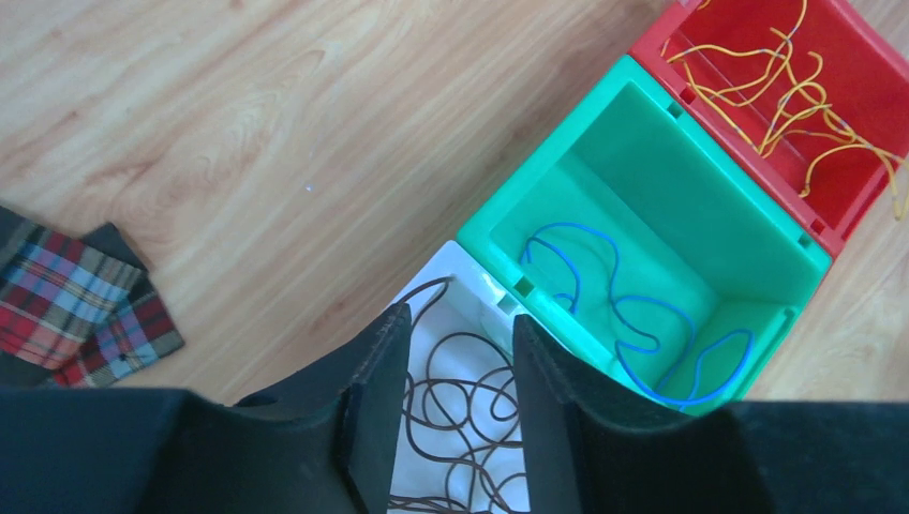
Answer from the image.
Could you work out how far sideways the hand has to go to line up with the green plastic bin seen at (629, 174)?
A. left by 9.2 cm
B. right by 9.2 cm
B. right by 9.2 cm
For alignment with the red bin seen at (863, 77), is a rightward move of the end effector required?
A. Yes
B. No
A. Yes
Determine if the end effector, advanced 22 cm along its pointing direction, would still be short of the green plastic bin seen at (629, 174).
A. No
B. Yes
A. No
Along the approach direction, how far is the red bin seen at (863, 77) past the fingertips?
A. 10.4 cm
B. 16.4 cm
B. 16.4 cm
